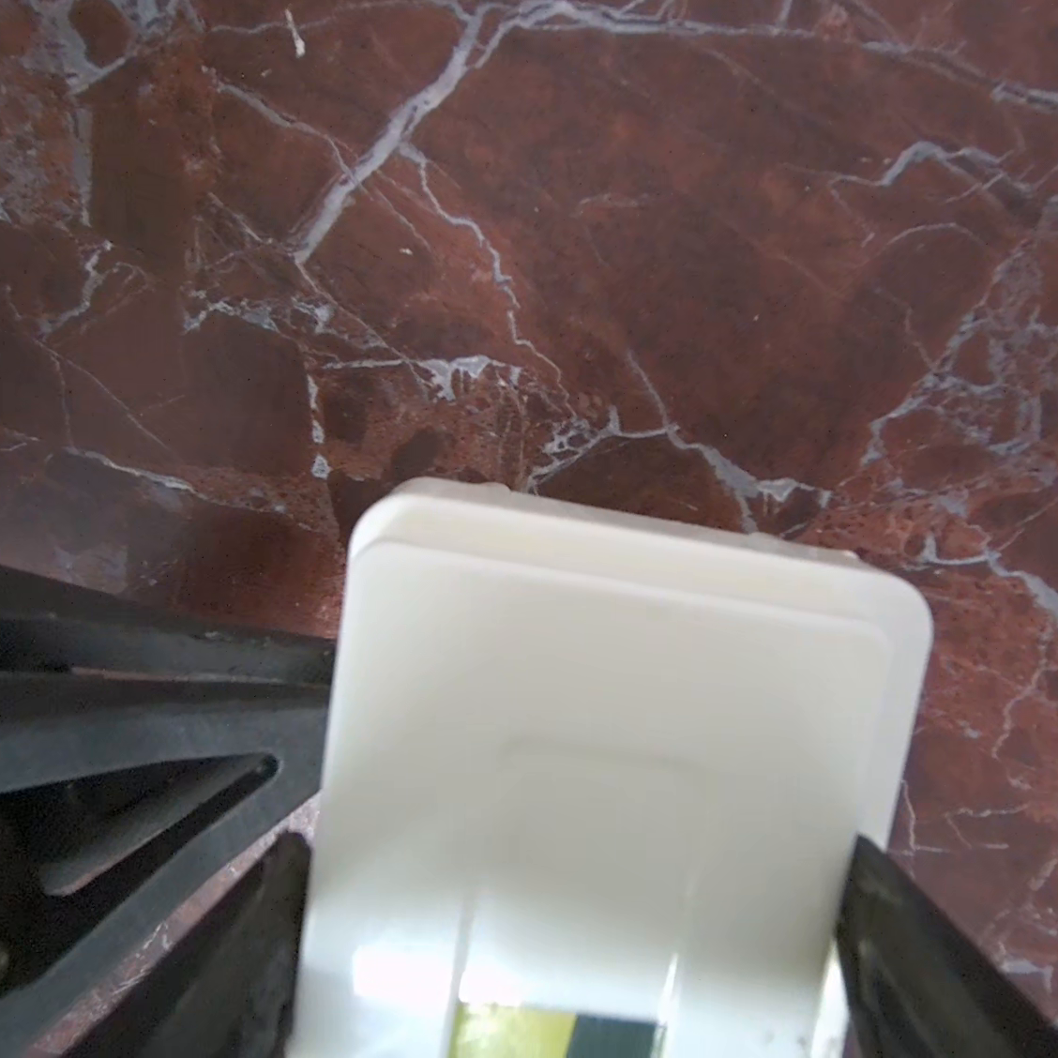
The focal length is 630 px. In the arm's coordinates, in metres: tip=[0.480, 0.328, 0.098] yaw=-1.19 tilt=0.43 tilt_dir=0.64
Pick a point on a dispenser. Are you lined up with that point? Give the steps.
Dispenser: pixel (612, 712)
Going straight down, the gripper lands at: (572, 857)
Gap right in the picture ≈ 0.006 m
Gap up in the picture ≈ 0.023 m
Picture right, in the arm's axes = (cos(yaw), sin(yaw)) = (cos(-1.19), sin(-1.19)) = (0.372, -0.928)
Picture up, in the arm's axes = (-sin(yaw), cos(yaw)) = (0.928, 0.372)
Move = gap right × picture right + gap up × picture up = 0.006 × (0.372, -0.928) + 0.023 × (0.928, 0.372) = (0.024, 0.003) m
Target = tip + move = (0.480, 0.328) + (0.024, 0.003) = (0.504, 0.331) m
Length of the move = √(0.024² + 0.003²) = 0.024 m
Lined up (within 0.02 m)? 0.024 ≥ 0.02, so no
